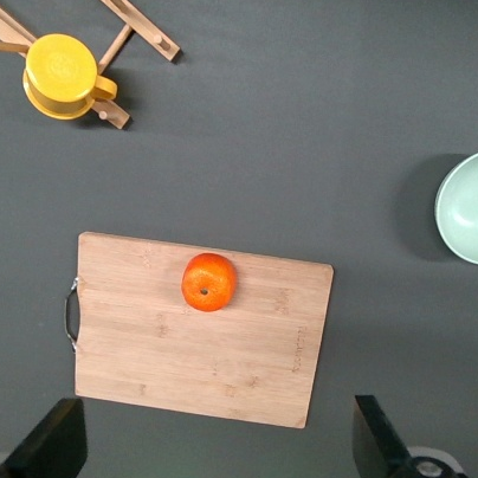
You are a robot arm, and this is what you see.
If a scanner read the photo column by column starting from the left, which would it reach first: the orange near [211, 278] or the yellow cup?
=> The yellow cup.
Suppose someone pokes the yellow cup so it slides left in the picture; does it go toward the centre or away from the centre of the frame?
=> Away from the centre.
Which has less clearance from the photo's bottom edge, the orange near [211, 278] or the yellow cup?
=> The orange.
